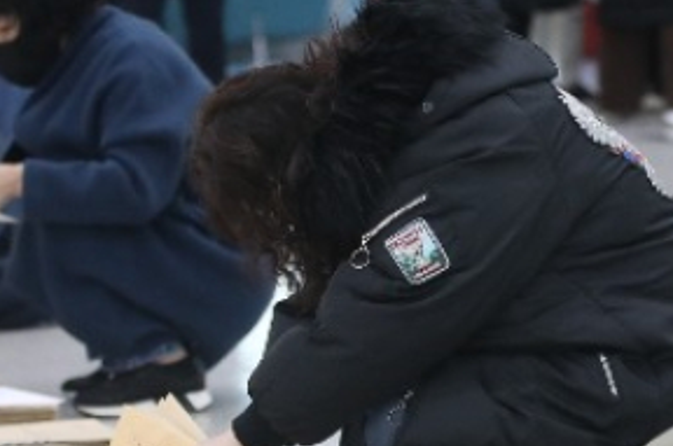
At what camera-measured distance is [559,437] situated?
3.51m

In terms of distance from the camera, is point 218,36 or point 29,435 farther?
point 218,36

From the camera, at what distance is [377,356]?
11.1 feet

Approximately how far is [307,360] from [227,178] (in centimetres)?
26

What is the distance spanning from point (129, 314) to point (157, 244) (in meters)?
0.15

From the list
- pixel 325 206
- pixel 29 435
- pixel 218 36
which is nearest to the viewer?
pixel 325 206

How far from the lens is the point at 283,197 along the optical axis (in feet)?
11.0

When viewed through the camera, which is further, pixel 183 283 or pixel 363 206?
pixel 183 283

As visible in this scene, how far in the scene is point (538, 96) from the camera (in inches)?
136

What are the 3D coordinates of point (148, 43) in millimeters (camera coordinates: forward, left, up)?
(4995, 354, 339)

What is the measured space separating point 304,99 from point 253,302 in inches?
76.8

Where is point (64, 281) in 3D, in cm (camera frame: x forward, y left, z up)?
(518, 53, -11)

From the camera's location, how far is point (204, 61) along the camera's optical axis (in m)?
9.64

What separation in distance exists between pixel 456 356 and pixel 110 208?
5.21 ft

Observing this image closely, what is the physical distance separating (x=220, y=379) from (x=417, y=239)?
92.0 inches

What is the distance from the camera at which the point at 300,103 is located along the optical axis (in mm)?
3367

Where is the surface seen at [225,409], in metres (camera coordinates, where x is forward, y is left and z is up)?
(5.24, 0.22, -0.37)

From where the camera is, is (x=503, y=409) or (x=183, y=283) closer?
(x=503, y=409)

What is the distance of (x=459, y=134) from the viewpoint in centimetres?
337

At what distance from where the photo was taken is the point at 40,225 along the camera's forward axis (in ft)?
16.9

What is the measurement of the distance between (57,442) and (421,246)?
4.02ft

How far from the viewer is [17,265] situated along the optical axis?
5.31m

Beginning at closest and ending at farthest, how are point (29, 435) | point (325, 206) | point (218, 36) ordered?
point (325, 206), point (29, 435), point (218, 36)
